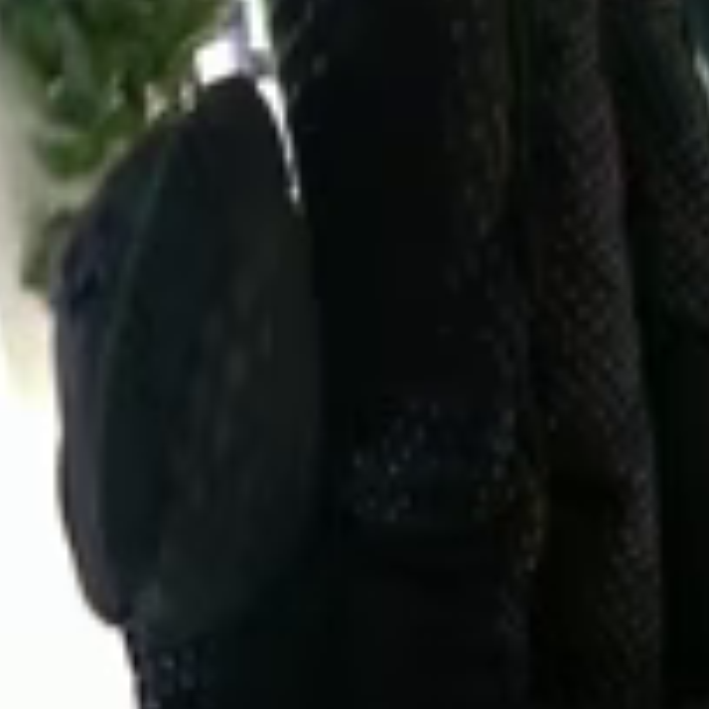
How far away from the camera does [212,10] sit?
301.9 centimetres

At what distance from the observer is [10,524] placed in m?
3.030

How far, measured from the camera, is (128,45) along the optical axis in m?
2.901

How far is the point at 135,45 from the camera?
9.532 ft
